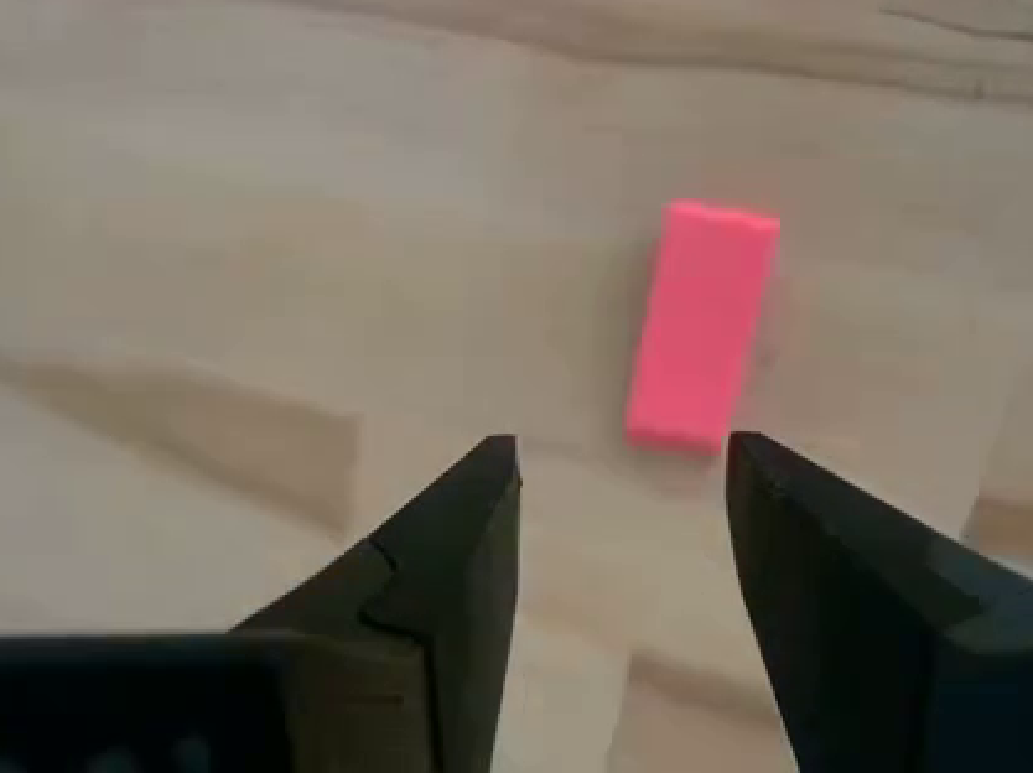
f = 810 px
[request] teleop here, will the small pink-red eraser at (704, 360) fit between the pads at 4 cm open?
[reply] yes
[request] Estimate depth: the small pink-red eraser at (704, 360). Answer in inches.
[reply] 6.0 in
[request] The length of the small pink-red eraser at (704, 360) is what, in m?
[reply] 0.048 m
